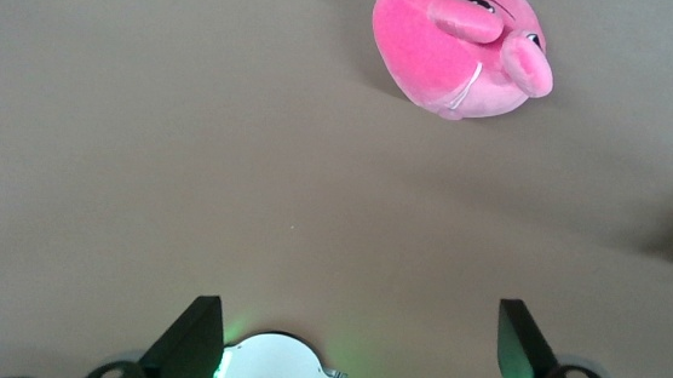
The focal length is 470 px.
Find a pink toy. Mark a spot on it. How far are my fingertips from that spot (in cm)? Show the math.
Where the fingertips would meet: at (361, 328), depth ≈ 16.4 cm
Pink toy: at (458, 35), depth ≈ 38.7 cm
Ahead = object depth - fingertip depth = 38.7 - 16.4 = 22.3 cm
Right of the fingertips ≈ 6.6 cm
Down from the fingertips ≈ -15.7 cm
Total distance = √(ahead² + right² + down²) = √(22.3² + 6.6² + (-15.7)²) = 28.1 cm
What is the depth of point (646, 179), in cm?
59.7
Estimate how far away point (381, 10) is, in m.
0.465
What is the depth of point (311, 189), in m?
0.609
